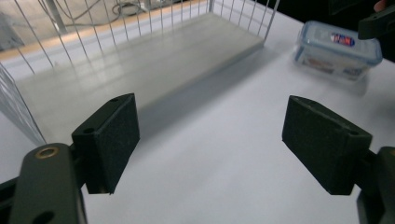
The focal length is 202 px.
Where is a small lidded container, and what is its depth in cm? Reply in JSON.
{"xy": [336, 51], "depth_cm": 32.0}
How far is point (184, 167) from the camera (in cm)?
22.6
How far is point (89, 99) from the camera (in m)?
0.261
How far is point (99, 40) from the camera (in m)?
0.361
